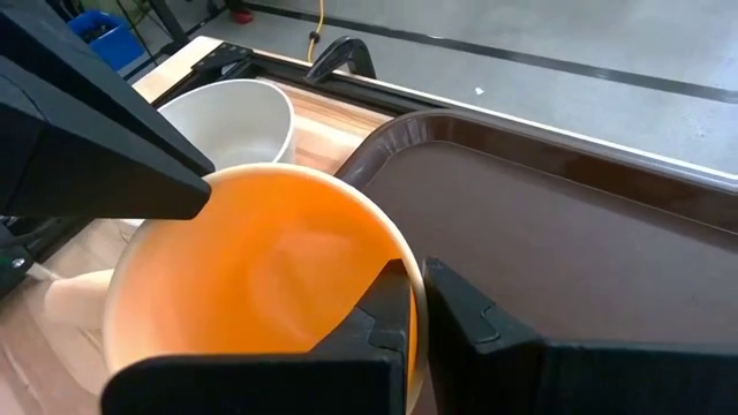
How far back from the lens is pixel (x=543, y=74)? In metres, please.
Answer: 1.562 m
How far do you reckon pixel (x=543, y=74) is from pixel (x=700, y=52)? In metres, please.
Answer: 0.574 m
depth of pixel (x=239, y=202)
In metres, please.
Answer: 0.118 m
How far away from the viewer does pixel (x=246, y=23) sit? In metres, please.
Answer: 2.508 m
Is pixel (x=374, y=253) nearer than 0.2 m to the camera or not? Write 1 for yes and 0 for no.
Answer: 1
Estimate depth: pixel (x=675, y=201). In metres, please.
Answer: 0.253 m
